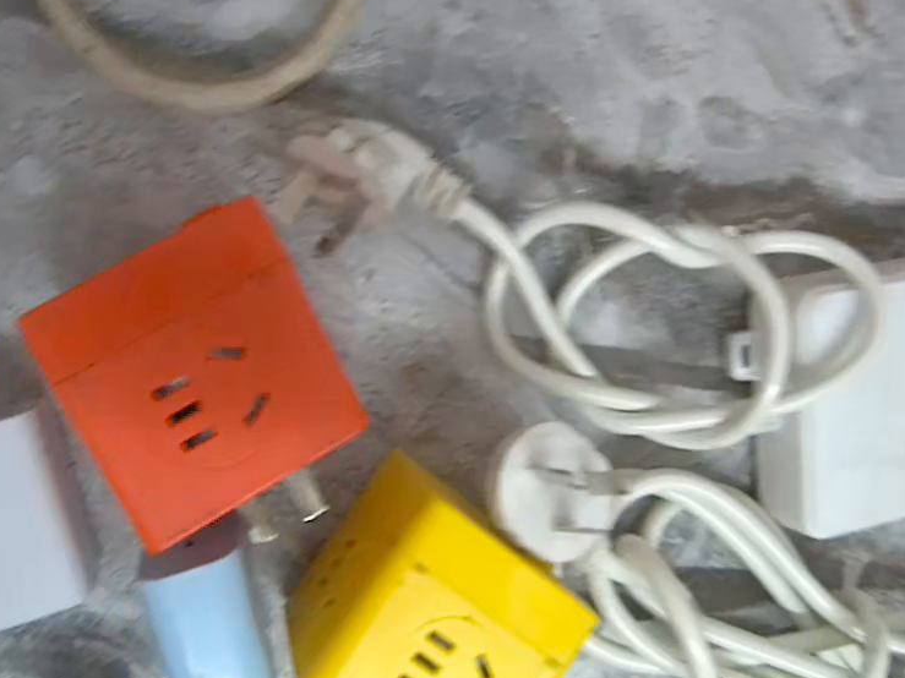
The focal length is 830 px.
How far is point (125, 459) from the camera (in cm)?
18.6
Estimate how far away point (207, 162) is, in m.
0.239
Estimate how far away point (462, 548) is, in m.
0.209
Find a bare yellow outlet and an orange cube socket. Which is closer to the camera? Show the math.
Bare yellow outlet: pixel (428, 621), depth ≈ 20.9 cm
Orange cube socket: pixel (183, 355), depth ≈ 18.6 cm
Comparison: 18.6 < 20.9
Answer: orange cube socket
